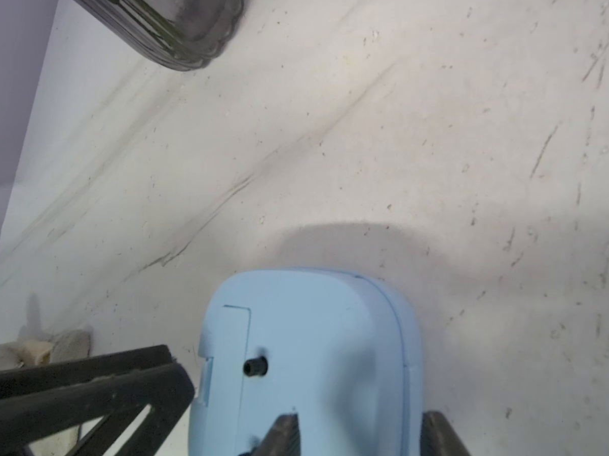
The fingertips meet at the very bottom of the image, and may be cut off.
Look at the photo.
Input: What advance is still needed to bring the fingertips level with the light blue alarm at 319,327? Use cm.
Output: 3 cm ahead.
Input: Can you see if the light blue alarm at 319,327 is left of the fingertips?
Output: Yep.
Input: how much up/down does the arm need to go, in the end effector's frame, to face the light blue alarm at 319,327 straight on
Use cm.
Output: Looks like 1 cm up.
